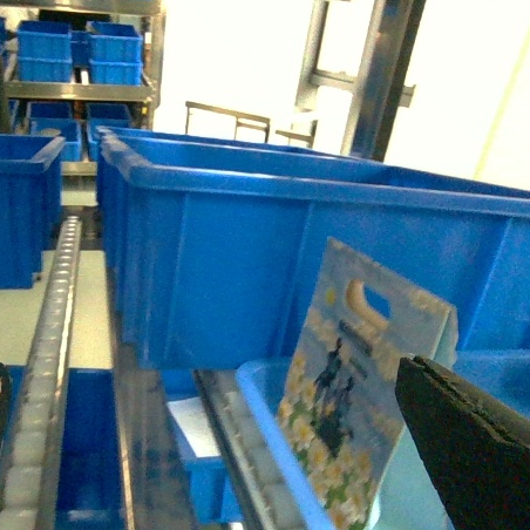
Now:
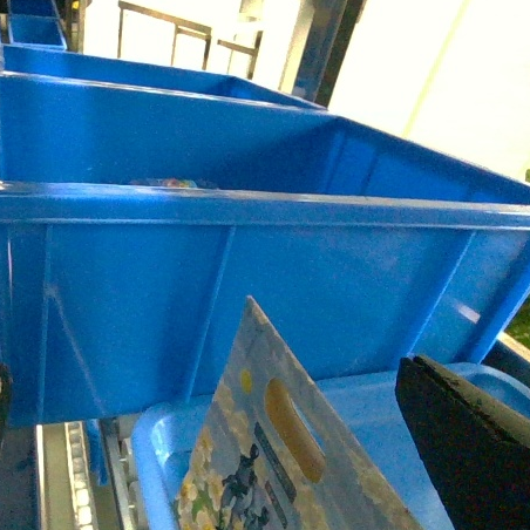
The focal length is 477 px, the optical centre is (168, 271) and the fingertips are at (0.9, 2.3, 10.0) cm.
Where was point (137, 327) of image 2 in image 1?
[242, 284]
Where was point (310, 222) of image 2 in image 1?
[370, 201]
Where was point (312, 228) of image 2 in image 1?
[373, 207]
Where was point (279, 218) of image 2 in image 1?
[347, 197]
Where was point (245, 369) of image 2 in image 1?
[329, 288]
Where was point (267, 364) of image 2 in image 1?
[346, 273]
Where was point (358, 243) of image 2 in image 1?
[412, 224]
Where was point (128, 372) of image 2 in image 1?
[232, 328]
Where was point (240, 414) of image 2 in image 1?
[327, 323]
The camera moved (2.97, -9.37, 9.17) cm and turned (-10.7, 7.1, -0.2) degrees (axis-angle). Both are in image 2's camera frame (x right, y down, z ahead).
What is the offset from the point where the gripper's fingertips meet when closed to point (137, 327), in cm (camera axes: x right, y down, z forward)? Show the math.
In image 1: (242, 284)
Lens distortion: small
Without the rotation = (242, 284) rotated by (10.7, -7.1, 0.2) degrees = (183, 195)
Parallax in y = 195 - 327 = -132 px
Pixels from centre = 195 - 271 = -76 px
Depth = (focal length * move down - pixels from centre * move ahead) / parallax = (477 * (-9.37) - (-76) * 9.17) / (-132) = (-4469.49 - (-696.92)) / (-132) = -3772.57 / (-132) = 28.6 cm
Right of the camera = (x - centre x) * depth / focal length = (137 - 168) * 28.6 / 477 = -1.9 cm
Down from the camera = (y - centre y) * depth / focal length = (327 - 271) * 28.6 / 477 = 3.4 cm
Offset = (right, down, depth) - fingertips = (-1.9, 3.4, 28.6) - (0.9, 2.3, 10.0) = (-2.8, 1.1, 18.6) cm
If I closed now, would that point be between the fingertips? no
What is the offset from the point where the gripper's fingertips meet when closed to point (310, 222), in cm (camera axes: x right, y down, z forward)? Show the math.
In image 1: (370, 201)
Lens distortion: small
Without the rotation = (370, 201) rotated by (10.7, -7.1, 0.2) degrees = (311, 112)
Parallax in y = 112 - 222 = -110 px
Pixels from centre = 112 - 271 = -159 px
Depth = (focal length * move down - pixels from centre * move ahead) / parallax = (477 * (-9.37) - (-159) * 9.17) / (-110) = (-4469.49 - (-1458.03)) / (-110) = -3011.46 / (-110) = 27.4 cm
Right of the camera = (x - centre x) * depth / focal length = (310 - 168) * 27.4 / 477 = 8.2 cm
Down from the camera = (y - centre y) * depth / focal length = (222 - 271) * 27.4 / 477 = -2.8 cm
Offset = (right, down, depth) - fingertips = (8.2, -2.8, 27.4) - (0.9, 2.3, 10.0) = (7.3, -5.1, 17.4) cm
If I closed now, would that point be between the fingertips? no
